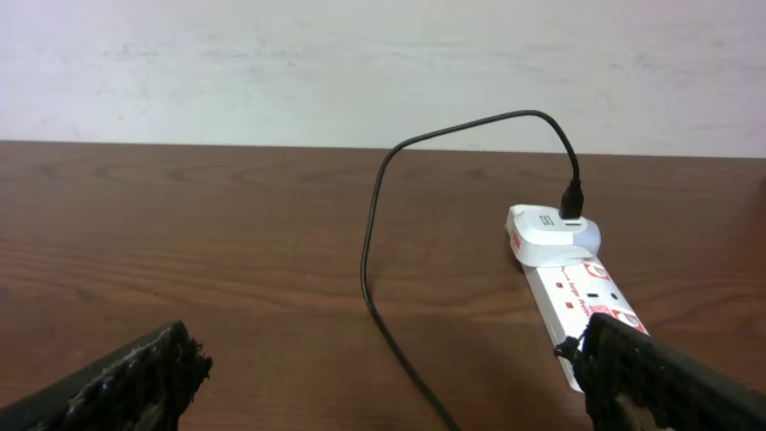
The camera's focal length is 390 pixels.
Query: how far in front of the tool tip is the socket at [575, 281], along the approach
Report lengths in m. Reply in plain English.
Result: Measured along the approach axis, the fingertips are short of the socket at [575, 281] by 0.190 m.
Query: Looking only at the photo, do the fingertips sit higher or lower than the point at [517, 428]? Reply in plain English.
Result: The fingertips are higher in the photo.
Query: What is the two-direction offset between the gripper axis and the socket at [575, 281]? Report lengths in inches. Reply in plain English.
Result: The sideways and vertical offset from the gripper's axis to the socket at [575, 281] is 6.1 in right and 4.2 in down.
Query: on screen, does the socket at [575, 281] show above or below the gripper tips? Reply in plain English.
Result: In the photo, the socket at [575, 281] is above the gripper tips.
